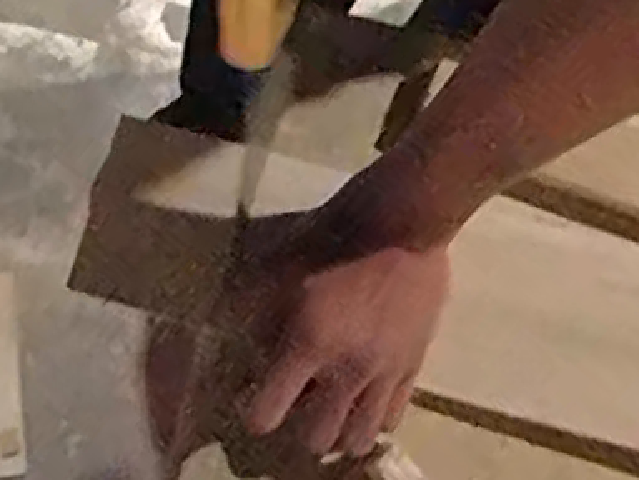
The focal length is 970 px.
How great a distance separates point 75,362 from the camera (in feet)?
4.018

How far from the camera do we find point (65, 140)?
1261mm

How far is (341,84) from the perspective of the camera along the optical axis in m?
0.557

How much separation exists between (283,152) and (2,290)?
0.776 m

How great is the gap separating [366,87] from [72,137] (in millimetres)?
796

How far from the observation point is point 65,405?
47.77 inches

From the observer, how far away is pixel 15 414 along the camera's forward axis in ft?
3.944

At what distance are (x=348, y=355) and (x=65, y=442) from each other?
0.817 metres

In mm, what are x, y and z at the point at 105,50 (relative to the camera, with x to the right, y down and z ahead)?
(-295, -260, 1306)

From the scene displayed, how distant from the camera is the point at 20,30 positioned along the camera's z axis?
1294mm

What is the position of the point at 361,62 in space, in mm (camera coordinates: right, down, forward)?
(24, -101, 555)

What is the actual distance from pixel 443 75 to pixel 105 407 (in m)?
0.809

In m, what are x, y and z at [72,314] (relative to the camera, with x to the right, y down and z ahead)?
(-0.315, 0.094, 1.231)

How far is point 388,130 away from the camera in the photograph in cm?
55.2

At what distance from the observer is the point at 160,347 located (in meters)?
0.514

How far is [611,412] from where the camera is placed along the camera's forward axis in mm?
528
